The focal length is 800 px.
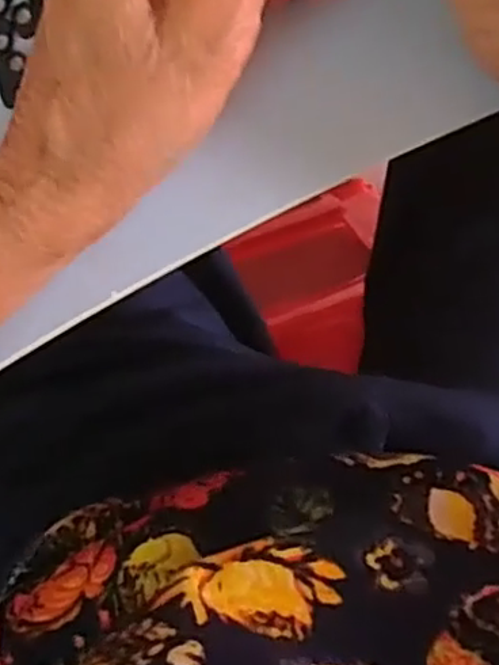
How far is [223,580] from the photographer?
0.314m

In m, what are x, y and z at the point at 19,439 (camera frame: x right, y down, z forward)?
(-0.120, 0.055, 0.413)

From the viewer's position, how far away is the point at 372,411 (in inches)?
16.59

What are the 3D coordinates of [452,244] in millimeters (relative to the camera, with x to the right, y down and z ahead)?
(117, -52, 475)

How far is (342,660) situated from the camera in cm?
29.9

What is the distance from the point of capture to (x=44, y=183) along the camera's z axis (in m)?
0.203

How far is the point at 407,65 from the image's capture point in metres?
0.272

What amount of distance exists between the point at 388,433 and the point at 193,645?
0.177 meters

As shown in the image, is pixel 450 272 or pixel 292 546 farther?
pixel 450 272

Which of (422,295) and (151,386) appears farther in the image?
(422,295)

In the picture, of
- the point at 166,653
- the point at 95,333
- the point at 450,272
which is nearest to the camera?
the point at 166,653

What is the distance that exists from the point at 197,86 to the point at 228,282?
28.6cm

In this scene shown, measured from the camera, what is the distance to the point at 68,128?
0.641ft

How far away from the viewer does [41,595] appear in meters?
0.369

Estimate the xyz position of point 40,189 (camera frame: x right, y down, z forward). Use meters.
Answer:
(-0.055, -0.038, 0.203)

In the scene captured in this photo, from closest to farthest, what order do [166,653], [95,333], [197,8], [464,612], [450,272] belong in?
[197,8] < [166,653] < [464,612] < [95,333] < [450,272]

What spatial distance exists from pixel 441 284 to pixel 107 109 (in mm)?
324

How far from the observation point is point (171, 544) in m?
0.359

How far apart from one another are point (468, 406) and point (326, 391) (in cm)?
7.0

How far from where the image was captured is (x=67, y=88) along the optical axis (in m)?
0.192

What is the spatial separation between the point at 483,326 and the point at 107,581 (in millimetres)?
255

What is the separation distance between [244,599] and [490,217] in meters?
0.264

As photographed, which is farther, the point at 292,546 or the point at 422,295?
the point at 422,295
